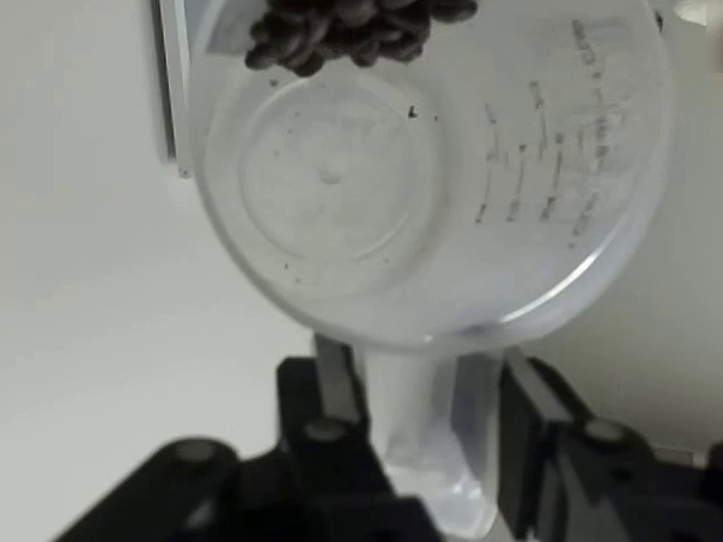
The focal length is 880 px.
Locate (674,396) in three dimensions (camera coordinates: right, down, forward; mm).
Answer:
(989, 405, 2957)

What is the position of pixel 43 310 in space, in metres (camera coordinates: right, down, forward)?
(-0.402, 0.050, 1.072)

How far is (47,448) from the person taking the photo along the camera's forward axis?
109.6cm

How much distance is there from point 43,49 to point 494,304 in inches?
39.33

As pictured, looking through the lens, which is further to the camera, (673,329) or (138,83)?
(673,329)

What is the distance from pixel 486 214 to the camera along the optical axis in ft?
0.592

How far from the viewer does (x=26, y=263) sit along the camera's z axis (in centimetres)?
103.9

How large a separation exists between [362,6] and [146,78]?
1.141 metres

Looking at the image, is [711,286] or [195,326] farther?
[711,286]

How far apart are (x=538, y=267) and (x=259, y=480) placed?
7.3 cm

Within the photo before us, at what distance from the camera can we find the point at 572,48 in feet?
0.547

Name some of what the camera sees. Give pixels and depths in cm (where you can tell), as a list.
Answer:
- handle (441, 483): 16.8 cm
- jar (401, 146)

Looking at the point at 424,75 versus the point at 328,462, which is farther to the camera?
the point at 424,75

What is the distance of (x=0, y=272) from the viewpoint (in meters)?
0.997

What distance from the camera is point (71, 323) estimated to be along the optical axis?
1122 millimetres

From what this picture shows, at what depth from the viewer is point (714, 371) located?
2.874 m

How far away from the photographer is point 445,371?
16.7 cm

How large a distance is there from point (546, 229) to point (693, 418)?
300.5 cm
